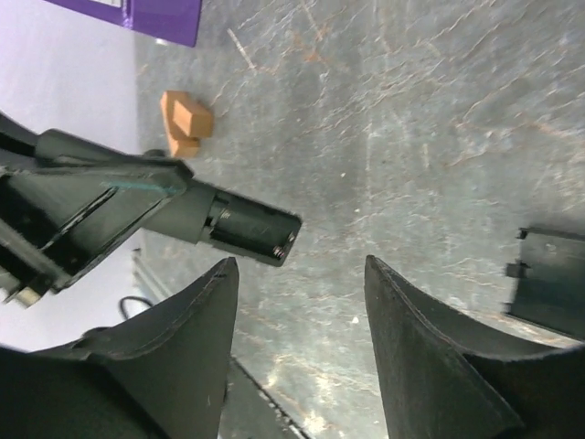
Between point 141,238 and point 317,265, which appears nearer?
point 317,265

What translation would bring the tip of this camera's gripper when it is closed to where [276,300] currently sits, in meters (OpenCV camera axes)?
(-0.017, 0.053, 0.194)

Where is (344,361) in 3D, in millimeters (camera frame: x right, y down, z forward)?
(37, 100, 276)

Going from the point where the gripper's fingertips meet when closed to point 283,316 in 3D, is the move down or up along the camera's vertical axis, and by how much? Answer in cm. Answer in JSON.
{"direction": "down", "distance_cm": 6.5}

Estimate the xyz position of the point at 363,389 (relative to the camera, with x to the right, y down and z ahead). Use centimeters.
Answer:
(4.8, 11.4, 26.2)

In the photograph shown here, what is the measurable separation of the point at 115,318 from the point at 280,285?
572mm

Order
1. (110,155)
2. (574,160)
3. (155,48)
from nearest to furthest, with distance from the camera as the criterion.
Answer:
(574,160)
(110,155)
(155,48)

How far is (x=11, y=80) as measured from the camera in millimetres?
599

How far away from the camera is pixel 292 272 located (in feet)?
1.05

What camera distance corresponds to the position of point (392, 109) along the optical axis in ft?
0.72

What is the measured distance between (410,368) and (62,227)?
196 millimetres

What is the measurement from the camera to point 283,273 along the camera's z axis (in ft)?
1.08

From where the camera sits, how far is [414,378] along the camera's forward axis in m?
0.08

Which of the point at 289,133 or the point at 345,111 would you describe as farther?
the point at 289,133

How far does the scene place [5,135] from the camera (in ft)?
0.71

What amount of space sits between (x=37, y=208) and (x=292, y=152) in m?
0.17

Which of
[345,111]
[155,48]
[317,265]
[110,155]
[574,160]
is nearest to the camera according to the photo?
[574,160]

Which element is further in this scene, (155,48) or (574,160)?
(155,48)

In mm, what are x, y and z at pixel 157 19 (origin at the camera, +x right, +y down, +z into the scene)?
(-137, -204, 406)

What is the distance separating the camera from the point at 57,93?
2.080 ft

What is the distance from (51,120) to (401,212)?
63.1 cm

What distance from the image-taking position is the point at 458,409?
0.194 feet

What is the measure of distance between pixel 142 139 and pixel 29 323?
0.38 metres

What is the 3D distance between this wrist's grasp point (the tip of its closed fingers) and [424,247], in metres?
0.09

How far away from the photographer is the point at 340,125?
257 millimetres

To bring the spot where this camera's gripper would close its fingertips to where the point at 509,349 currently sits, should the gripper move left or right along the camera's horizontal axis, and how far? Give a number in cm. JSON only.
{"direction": "right", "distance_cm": 3.2}

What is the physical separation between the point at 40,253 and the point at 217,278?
5.29 inches
